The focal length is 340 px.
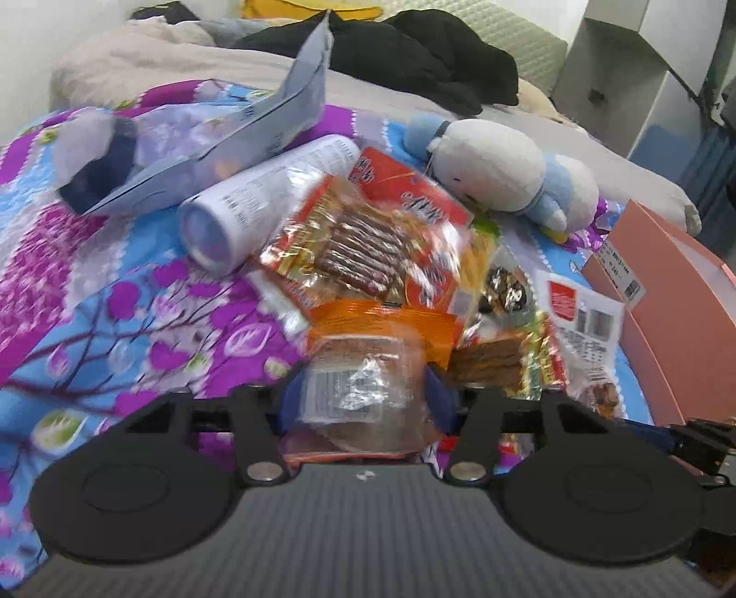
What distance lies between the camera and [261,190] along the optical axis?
223mm

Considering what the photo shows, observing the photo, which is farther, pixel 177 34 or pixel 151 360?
pixel 177 34

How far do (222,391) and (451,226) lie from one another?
0.186m

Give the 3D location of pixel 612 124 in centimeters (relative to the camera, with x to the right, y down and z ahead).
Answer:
(149.7, -100.8, 153.5)

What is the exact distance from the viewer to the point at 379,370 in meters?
0.128

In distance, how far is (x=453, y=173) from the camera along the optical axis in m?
0.355

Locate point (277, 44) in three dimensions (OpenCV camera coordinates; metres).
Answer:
(-0.168, -0.454, 0.506)

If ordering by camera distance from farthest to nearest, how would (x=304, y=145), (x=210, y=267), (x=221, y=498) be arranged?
(x=304, y=145), (x=210, y=267), (x=221, y=498)

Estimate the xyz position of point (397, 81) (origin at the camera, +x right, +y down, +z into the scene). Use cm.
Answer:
(5.4, -38.0, 55.0)

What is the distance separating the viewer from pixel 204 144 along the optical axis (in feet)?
0.804

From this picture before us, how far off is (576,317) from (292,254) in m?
0.210

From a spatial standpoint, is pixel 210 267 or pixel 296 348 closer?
pixel 296 348

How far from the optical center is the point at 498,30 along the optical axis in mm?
1332

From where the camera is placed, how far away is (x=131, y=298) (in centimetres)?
16.6

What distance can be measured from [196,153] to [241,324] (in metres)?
0.118

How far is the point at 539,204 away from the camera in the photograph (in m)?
0.360

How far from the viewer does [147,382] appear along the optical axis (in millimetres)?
144

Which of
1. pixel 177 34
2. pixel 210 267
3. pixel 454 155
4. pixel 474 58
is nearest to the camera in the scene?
pixel 210 267

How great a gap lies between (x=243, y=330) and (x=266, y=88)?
0.375 metres

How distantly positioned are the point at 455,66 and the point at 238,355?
79.9 centimetres

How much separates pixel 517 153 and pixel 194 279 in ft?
1.084

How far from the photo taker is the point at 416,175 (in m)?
0.248

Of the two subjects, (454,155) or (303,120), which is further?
(454,155)
